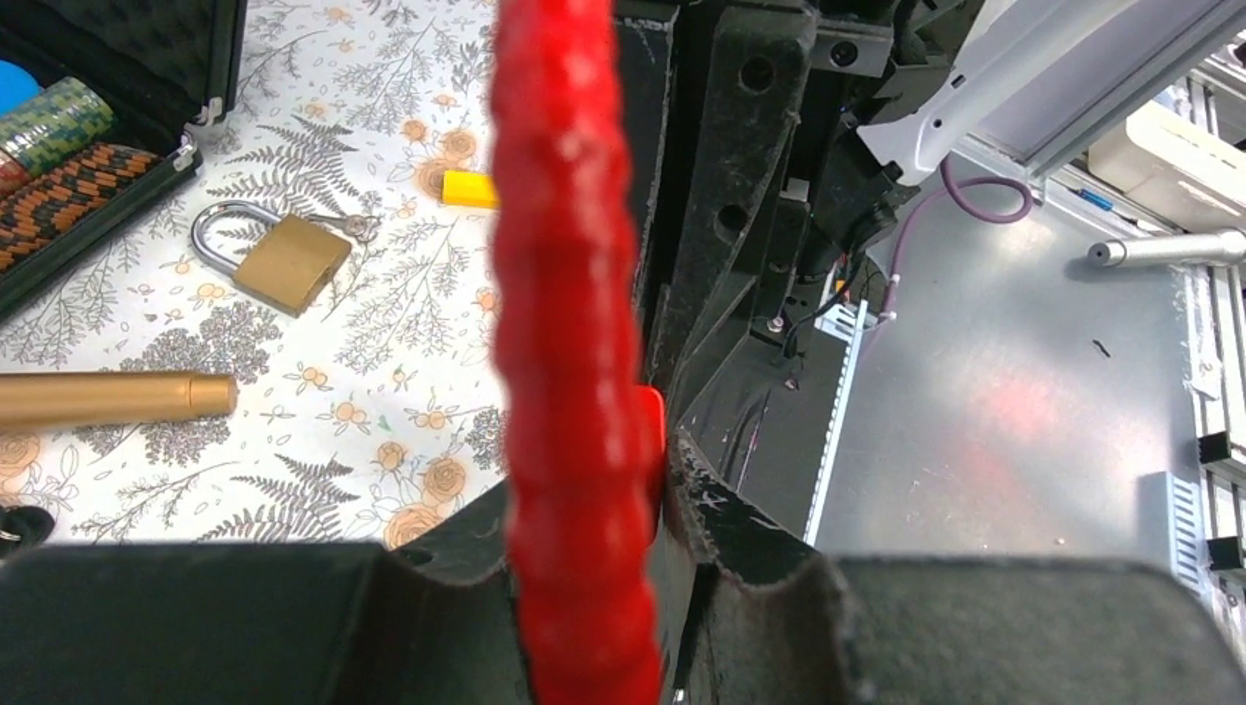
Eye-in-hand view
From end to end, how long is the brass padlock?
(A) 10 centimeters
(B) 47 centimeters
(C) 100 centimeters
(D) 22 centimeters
A
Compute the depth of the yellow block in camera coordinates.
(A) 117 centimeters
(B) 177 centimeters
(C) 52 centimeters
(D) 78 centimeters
C
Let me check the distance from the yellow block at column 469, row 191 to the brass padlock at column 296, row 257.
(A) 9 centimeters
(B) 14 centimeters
B
